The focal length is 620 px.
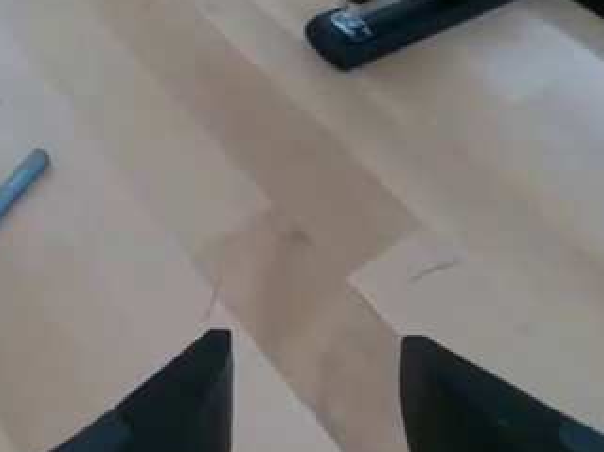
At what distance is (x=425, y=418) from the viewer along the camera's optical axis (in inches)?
3.63

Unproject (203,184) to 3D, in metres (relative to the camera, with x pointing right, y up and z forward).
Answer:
(-0.045, 0.019, 0.277)

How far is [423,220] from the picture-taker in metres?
0.276

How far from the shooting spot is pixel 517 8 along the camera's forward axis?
1.247ft

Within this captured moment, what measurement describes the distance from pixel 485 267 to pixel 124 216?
15.5cm

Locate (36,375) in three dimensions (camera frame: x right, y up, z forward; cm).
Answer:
(-9.7, -5.5, 21.5)

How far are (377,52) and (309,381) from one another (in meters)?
0.191

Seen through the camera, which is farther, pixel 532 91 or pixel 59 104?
pixel 532 91

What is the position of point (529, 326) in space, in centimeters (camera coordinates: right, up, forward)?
(8.9, -4.0, 24.7)

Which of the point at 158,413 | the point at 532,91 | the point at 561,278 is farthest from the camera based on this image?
the point at 532,91

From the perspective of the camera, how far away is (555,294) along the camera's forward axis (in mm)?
258

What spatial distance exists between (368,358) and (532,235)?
0.323 feet

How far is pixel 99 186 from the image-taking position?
0.889 feet

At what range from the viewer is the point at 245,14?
0.357m

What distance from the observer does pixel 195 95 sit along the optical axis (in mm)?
313

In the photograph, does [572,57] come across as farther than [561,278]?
Yes

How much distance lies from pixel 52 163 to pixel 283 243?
0.375ft

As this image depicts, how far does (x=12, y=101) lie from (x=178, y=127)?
0.281 ft

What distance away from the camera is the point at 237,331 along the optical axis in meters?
0.234

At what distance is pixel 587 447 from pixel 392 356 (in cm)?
16.4

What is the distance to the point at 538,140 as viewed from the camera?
313mm

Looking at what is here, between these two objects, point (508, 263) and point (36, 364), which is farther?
point (508, 263)

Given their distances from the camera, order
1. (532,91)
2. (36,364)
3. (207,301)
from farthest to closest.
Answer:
1. (532,91)
2. (207,301)
3. (36,364)
